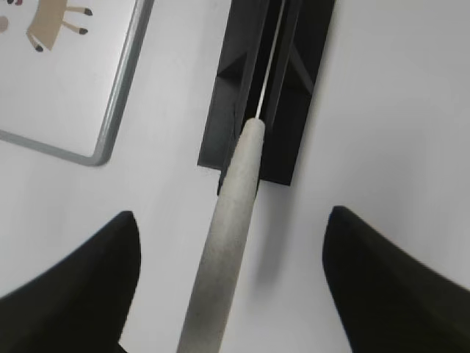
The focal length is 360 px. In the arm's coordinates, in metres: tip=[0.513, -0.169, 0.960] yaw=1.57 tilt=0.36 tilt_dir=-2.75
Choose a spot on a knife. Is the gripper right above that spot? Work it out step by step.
Knife: pixel (225, 257)
Where the gripper would land: (243, 213)
Gap right in the picture ≈ -0.007 m
Gap up in the picture ≈ -0.019 m
Picture right, in the arm's axes = (cos(yaw), sin(yaw)) = (cos(1.57), sin(1.57)) = (0.001, 1.000)
Picture up, in the arm's axes = (-sin(yaw), cos(yaw)) = (-1.000, 0.001)
Move = gap right × picture right + gap up × picture up = -0.007 × (0.001, 1.000) + (-0.019) × (-1.000, 0.001) = (0.019, -0.007) m
Goal = tip + move = (0.513, -0.169) + (0.019, -0.007) = (0.532, -0.176) m
Length of the move = √(0.019² + (-0.007)²) = 0.02025 m
Lined up (within 0.02 m)? 0.02025 ≥ 0.02, so no
